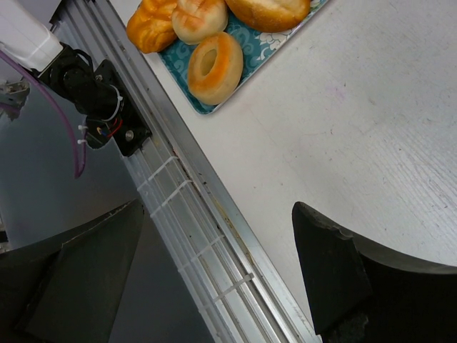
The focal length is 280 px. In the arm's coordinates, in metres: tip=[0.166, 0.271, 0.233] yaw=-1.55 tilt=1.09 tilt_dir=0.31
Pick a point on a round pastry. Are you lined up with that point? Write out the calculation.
Round pastry: pixel (215, 71)
Spot straight below the gripper: (309, 210)
Offset right in the picture ≈ -0.100 m
Offset up in the picture ≈ 0.175 m
Picture right, in the arm's axes = (cos(yaw), sin(yaw)) = (cos(-1.55), sin(-1.55)) = (0.021, -1.000)
Picture up, in the arm's axes = (-sin(yaw), cos(yaw)) = (1.000, 0.021)
Move = offset right × picture right + offset up × picture up = -0.100 × (0.021, -1.000) + 0.175 × (1.000, 0.021) = (0.173, 0.104) m
New position = tip + move = (0.166, 0.271) + (0.173, 0.104) = (0.339, 0.375) m
Length of the move = √(0.173² + 0.104²) = 0.202 m
Lined up (within 0.02 m)? 0.202 ≥ 0.02, so no
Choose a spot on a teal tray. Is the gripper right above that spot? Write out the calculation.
Teal tray: pixel (259, 46)
Spot straight below the gripper: (309, 210)
Offset right in the picture ≈ -0.057 m
Offset up in the picture ≈ 0.223 m
Picture right, in the arm's axes = (cos(yaw), sin(yaw)) = (cos(-1.55), sin(-1.55)) = (0.021, -1.000)
Picture up, in the arm's axes = (-sin(yaw), cos(yaw)) = (1.000, 0.021)
Move = offset right × picture right + offset up × picture up = -0.057 × (0.021, -1.000) + 0.223 × (1.000, 0.021) = (0.222, 0.062) m
New position = tip + move = (0.166, 0.271) + (0.222, 0.062) = (0.388, 0.333) m
Length of the move = √(0.222² + 0.062²) = 0.230 m
Lined up (within 0.02 m)? 0.230 ≥ 0.02, so no
